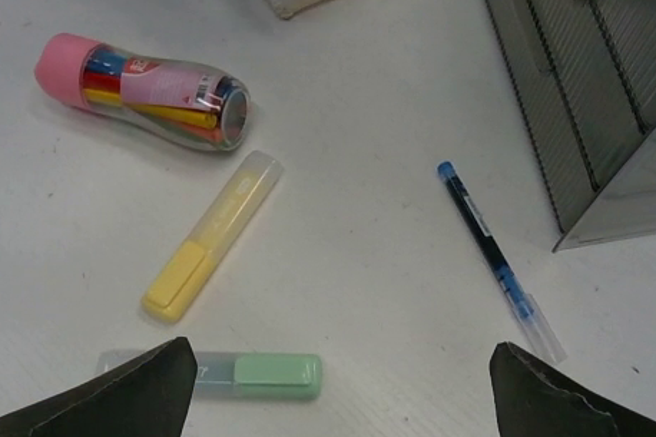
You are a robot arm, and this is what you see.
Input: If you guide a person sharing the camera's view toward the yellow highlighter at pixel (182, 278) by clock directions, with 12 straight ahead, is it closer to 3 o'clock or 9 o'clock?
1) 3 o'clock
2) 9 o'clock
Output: 2)
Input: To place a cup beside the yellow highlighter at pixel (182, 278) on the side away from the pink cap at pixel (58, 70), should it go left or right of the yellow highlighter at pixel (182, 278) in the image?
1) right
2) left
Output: 1)
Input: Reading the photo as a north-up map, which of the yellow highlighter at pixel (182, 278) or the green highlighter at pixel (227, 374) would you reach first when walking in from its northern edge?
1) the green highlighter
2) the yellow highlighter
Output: 2)
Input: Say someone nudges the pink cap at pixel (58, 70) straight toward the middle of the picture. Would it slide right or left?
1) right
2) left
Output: 1)
